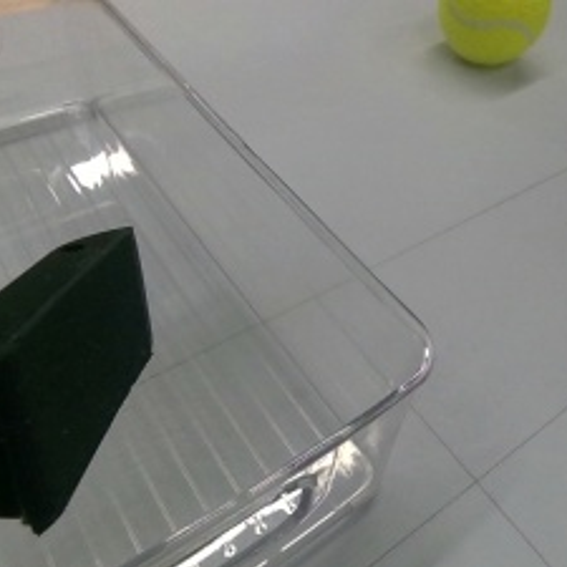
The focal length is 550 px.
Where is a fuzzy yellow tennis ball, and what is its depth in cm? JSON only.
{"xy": [492, 28], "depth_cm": 31.2}
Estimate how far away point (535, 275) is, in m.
0.237
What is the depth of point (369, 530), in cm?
16.2
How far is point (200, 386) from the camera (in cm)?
18.7
